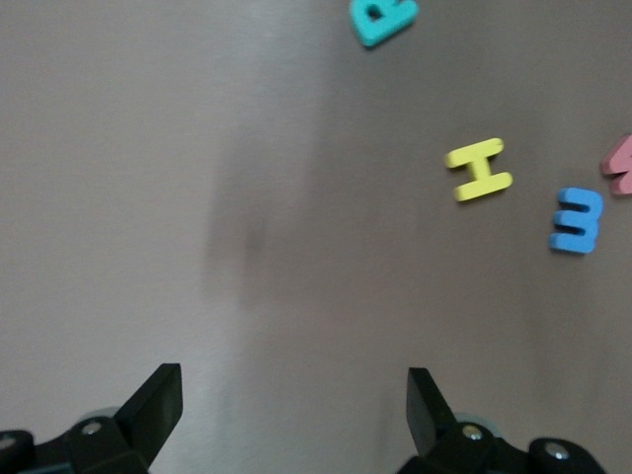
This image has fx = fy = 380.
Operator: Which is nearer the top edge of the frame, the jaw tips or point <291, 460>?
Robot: the jaw tips
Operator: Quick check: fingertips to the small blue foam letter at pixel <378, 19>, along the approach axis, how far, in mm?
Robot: 62
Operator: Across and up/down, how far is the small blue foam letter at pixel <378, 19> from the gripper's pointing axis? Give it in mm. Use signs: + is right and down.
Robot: [43, -180]
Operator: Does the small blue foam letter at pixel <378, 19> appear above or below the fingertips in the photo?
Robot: above
